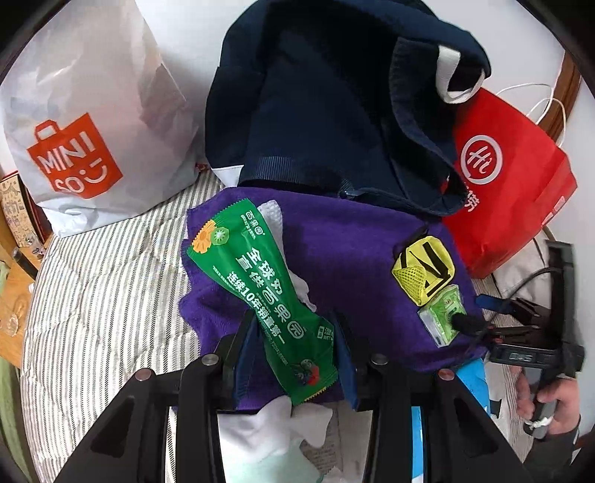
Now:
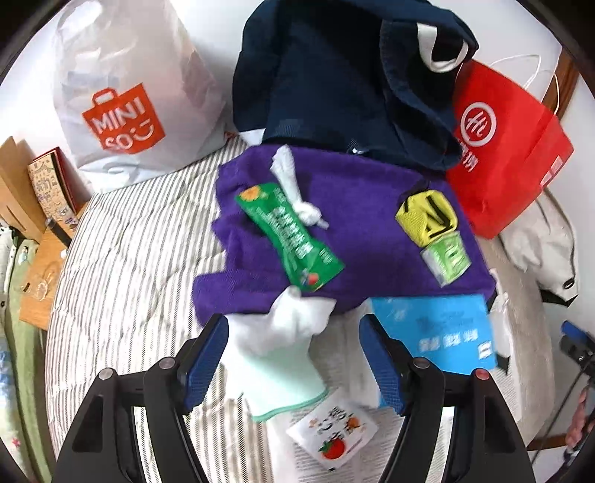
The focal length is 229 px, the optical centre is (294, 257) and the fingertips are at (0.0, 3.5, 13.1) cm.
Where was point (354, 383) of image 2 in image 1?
[349, 467]
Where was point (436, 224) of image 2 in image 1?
[434, 276]
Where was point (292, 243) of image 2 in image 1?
[277, 320]
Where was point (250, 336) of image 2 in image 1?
[239, 448]
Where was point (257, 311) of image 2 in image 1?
[242, 410]
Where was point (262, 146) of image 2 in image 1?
[239, 188]
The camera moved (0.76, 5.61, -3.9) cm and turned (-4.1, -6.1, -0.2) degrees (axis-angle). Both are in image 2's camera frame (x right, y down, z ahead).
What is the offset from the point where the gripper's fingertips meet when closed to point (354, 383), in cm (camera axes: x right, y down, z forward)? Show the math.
In image 1: (349, 467)
Lens distortion: too large to triangulate
Estimated depth: about 17.3 cm
Right of the camera: about 5.2 cm
Down from the camera: about 10.9 cm
From the fingertips = (right, down, depth) - fingertips = (5.2, 10.9, 17.3) - (0.0, 3.5, 13.1) = (5.2, 7.4, 4.2) cm
Between the fingers? no
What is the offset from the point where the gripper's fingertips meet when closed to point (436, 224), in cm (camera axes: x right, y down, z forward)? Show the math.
In image 1: (434, 276)
Lens distortion: too large to triangulate
Estimated depth: about 27.9 cm
Right of the camera: about 20.4 cm
Down from the camera: about -4.8 cm
From the fingertips = (right, down, depth) - fingertips = (20.4, -4.8, 27.9) - (0.0, 3.5, 13.1) = (20.4, -8.3, 14.8) cm
Between the fingers? no
